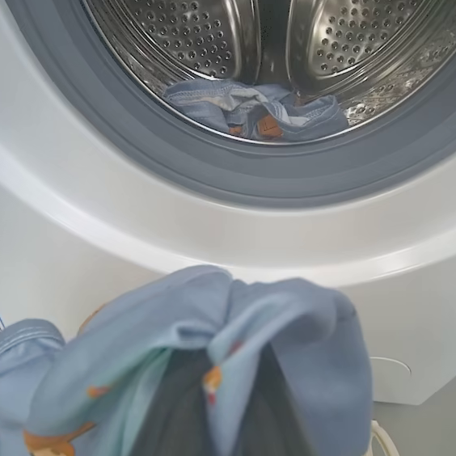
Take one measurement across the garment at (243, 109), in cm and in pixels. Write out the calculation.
Real size ≈ 14.7 cm
Edge pixels: (167, 102), (346, 120)
Size in the image = √((346 − 167)² + (120 − 102)²) = 180 px
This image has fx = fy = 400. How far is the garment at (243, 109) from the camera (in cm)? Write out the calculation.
Distance = focal length × real size / size in the image = 400 × 14.7 / 180 = 32.7 cm
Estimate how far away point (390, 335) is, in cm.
38.4
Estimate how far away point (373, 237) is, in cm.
31.6
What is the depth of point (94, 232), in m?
0.305
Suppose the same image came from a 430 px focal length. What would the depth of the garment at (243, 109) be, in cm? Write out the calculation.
Distance = focal length × real size / size in the image = 430 × 14.7 / 180 = 35.1 cm
